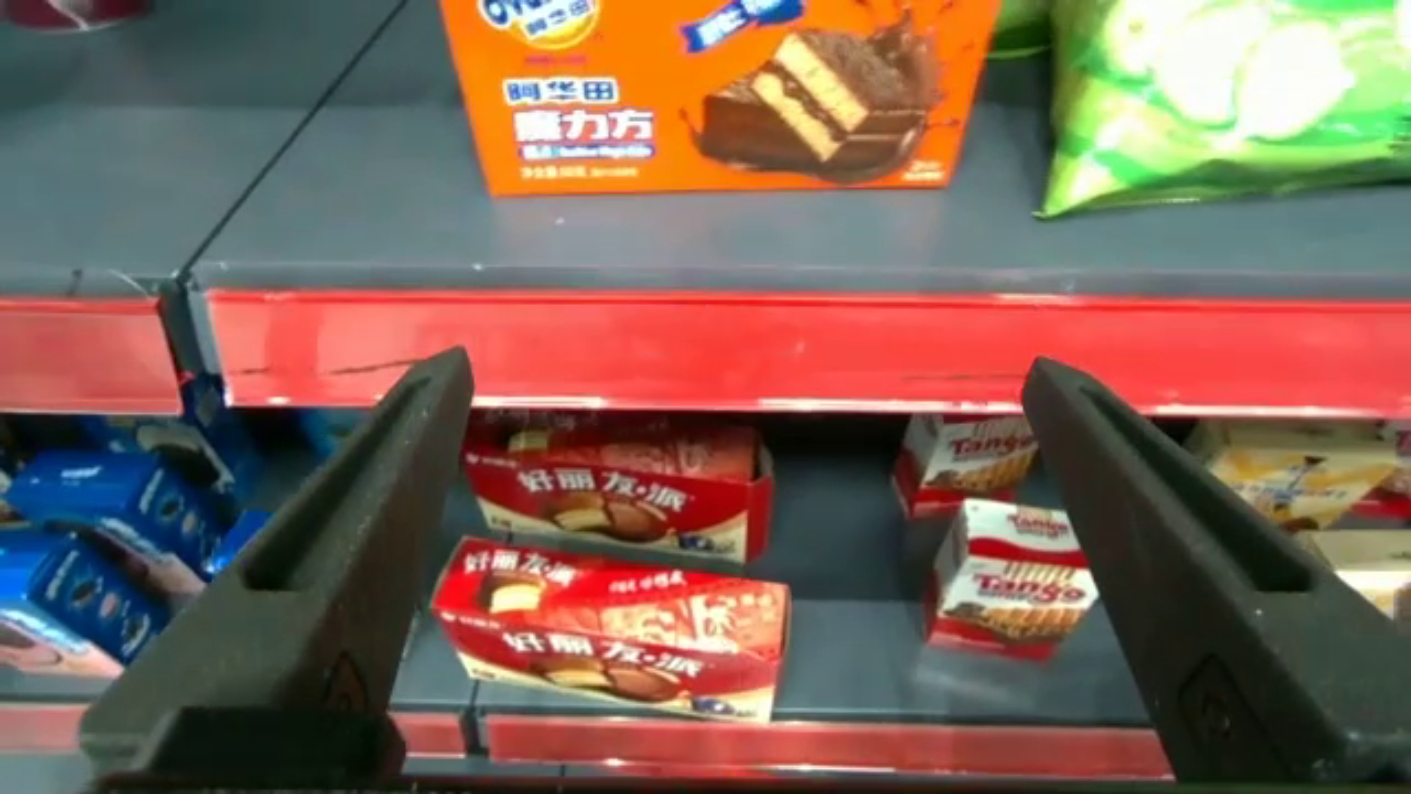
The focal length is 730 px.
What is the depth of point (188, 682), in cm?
6.5
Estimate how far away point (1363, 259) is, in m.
0.247
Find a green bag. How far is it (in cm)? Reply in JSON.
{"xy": [1224, 89], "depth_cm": 24.6}
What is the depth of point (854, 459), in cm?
71.2
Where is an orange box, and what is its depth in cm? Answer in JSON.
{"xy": [706, 89], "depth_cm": 25.1}
